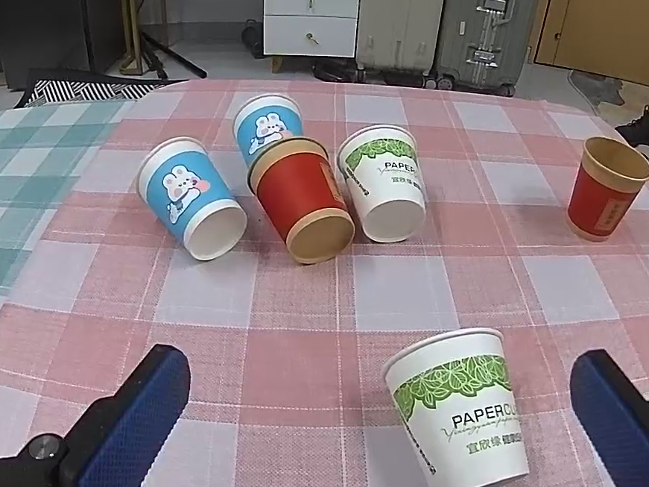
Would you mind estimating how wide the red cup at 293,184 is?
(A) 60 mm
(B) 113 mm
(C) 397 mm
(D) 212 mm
A

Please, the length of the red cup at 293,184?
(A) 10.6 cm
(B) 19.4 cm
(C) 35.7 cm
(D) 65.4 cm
A

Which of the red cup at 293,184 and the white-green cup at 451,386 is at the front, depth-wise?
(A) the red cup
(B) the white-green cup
B

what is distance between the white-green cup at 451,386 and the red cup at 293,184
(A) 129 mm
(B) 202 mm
B

